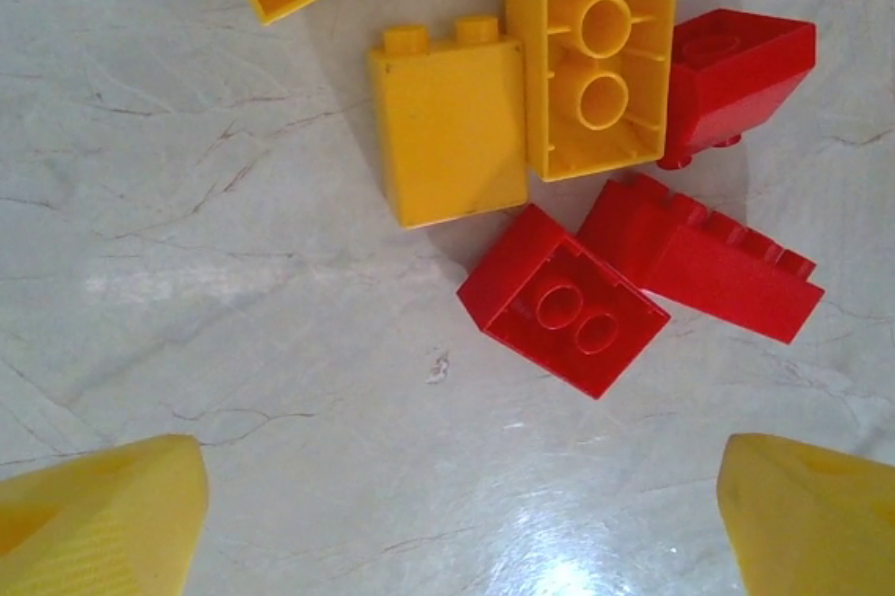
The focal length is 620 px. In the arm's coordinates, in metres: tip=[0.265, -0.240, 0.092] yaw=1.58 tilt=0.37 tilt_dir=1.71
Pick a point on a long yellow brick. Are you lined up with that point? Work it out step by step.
Long yellow brick: at (592, 13)
Going straight down, the gripper lands at: (355, 264)
Offset right in the picture ≈ 0.051 m
Offset up in the picture ≈ 0.061 m
Picture right, in the arm's axes = (cos(yaw), sin(yaw)) = (cos(1.58), sin(1.58)) = (-0.009, 1.000)
Picture up, in the arm's axes = (-sin(yaw), cos(yaw)) = (-1.000, -0.009)
Move = offset right × picture right + offset up × picture up = 0.051 × (-0.009, 1.000) + 0.061 × (-1.000, -0.009) = (-0.061, 0.050) m
New position = tip + move = (0.265, -0.240) + (-0.061, 0.050) = (0.204, -0.190) m
Distance to move = √((-0.061)² + 0.050²) = 0.079 m
Lined up (within 0.02 m)? 0.079 ≥ 0.02, so no
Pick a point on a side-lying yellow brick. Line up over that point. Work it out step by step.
Side-lying yellow brick: at (448, 138)
Going straight down, the gripper lands at: (355, 264)
Offset right in the picture ≈ 0.019 m
Offset up in the picture ≈ 0.035 m
Picture right, in the arm's axes = (cos(yaw), sin(yaw)) = (cos(1.58), sin(1.58)) = (-0.009, 1.000)
Picture up, in the arm's axes = (-sin(yaw), cos(yaw)) = (-1.000, -0.009)
Move = offset right × picture right + offset up × picture up = 0.019 × (-0.009, 1.000) + 0.035 × (-1.000, -0.009) = (-0.035, 0.019) m
New position = tip + move = (0.265, -0.240) + (-0.035, 0.019) = (0.230, -0.221) m
Distance to move = √((-0.035)² + 0.019²) = 0.040 m
Lined up before moving (within 0.02 m)? 0.040 ≥ 0.02, so no
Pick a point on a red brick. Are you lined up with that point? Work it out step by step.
Red brick: at (734, 83)
Going straight down, the gripper lands at: (355, 264)
Offset right in the picture ≈ 0.078 m
Offset up in the picture ≈ 0.046 m
Picture right, in the arm's axes = (cos(yaw), sin(yaw)) = (cos(1.58), sin(1.58)) = (-0.009, 1.000)
Picture up, in the arm's axes = (-sin(yaw), cos(yaw)) = (-1.000, -0.009)
Move = offset right × picture right + offset up × picture up = 0.078 × (-0.009, 1.000) + 0.046 × (-1.000, -0.009) = (-0.047, 0.078) m
New position = tip + move = (0.265, -0.240) + (-0.047, 0.078) = (0.218, -0.162) m
Distance to move = √((-0.047)² + 0.078²) = 0.091 m
Lined up (within 0.02 m)? 0.091 ≥ 0.02, so no
